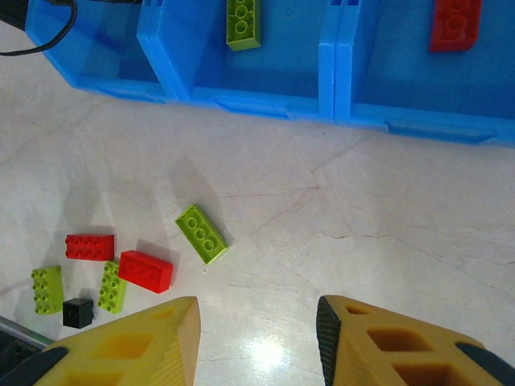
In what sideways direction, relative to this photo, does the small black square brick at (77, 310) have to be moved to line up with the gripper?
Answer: Right.
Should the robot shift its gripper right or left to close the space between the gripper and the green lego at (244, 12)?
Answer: Left.
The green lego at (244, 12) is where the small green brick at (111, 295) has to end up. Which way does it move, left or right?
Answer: Right.
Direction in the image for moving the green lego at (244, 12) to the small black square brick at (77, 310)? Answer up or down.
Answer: Down.
